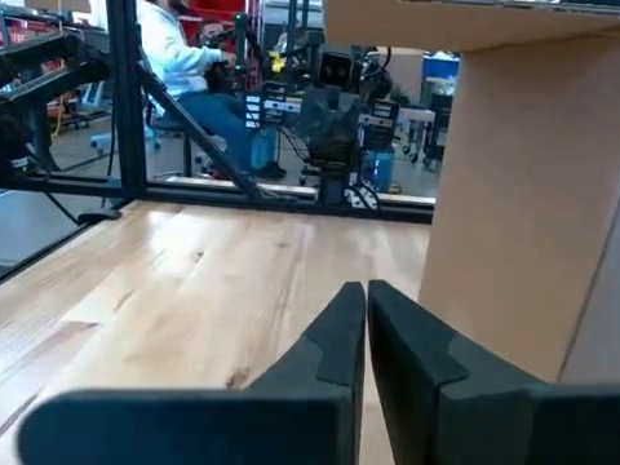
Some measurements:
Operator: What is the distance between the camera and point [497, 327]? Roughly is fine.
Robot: 10 in or so.
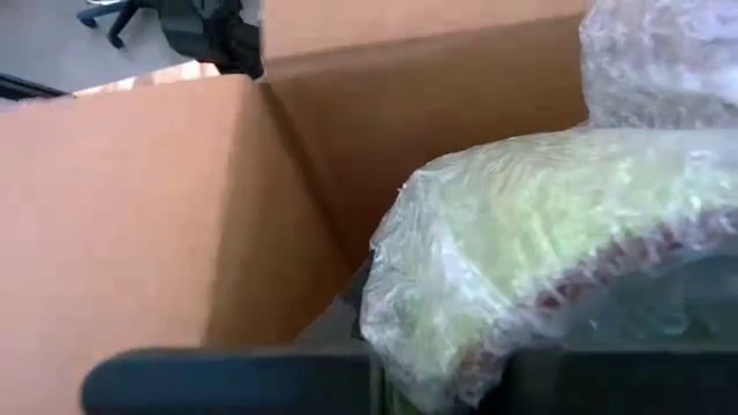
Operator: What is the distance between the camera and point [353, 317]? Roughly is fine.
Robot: 3 in or so.
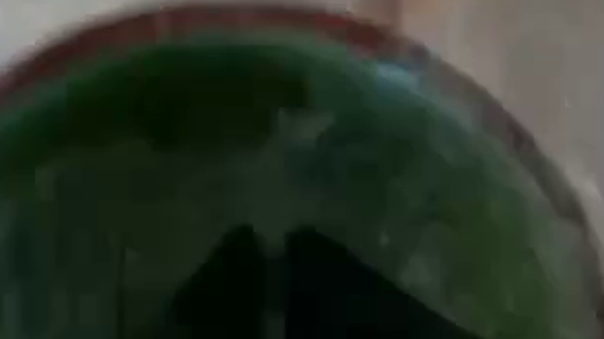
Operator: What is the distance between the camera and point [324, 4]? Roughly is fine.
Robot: 7 in or so.
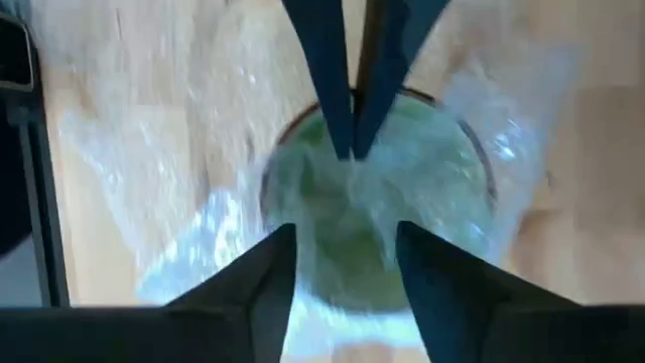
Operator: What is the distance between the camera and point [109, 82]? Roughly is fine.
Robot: 9 in or so.
